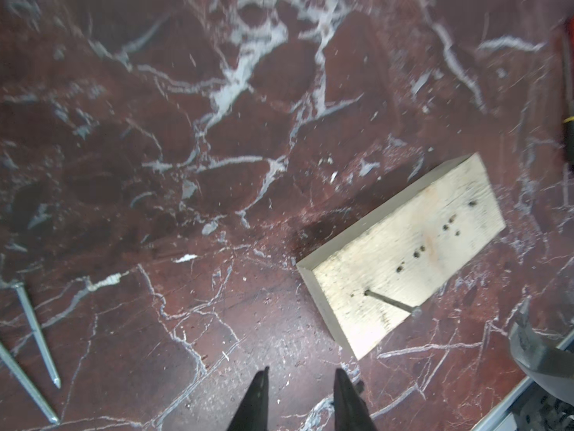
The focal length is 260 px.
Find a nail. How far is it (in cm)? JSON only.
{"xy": [19, 285], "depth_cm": 16.4}
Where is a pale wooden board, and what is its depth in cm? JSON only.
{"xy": [356, 264], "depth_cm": 20.6}
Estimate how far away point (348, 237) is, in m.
0.219
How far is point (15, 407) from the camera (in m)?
0.166
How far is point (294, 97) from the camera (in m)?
0.232
